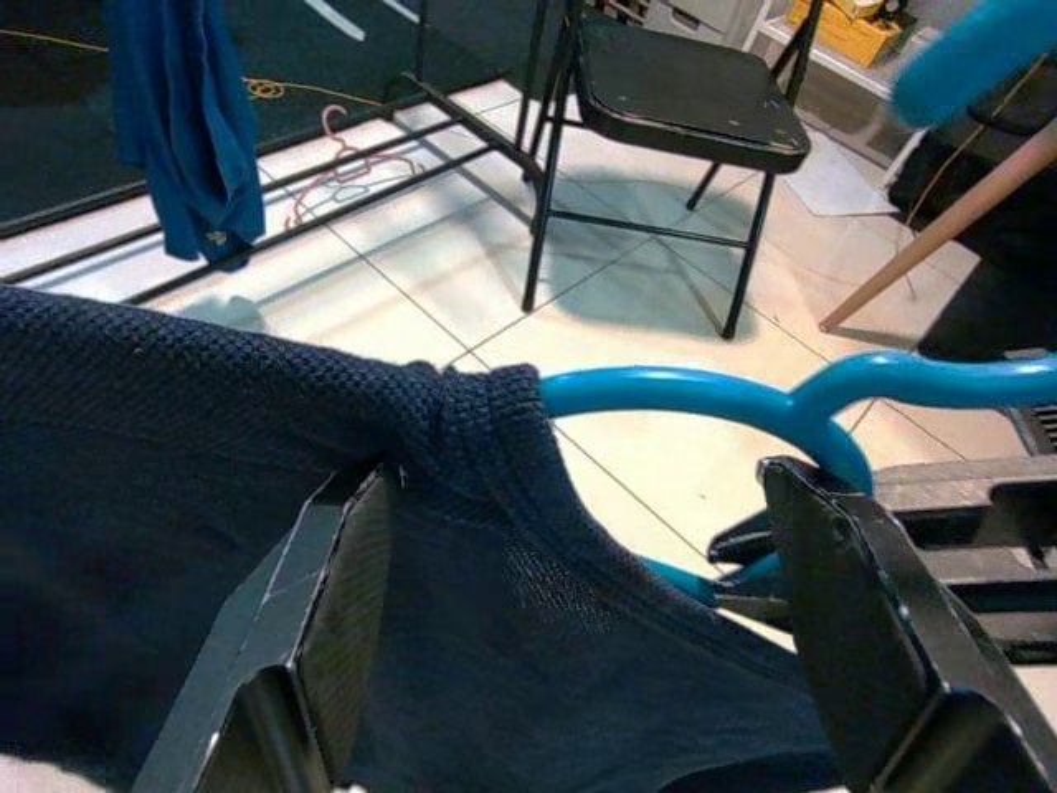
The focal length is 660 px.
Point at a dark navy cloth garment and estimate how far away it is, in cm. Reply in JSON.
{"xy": [182, 103], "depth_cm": 73.9}
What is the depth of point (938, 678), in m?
0.065
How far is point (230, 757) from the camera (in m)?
0.061
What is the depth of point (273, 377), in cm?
9.2
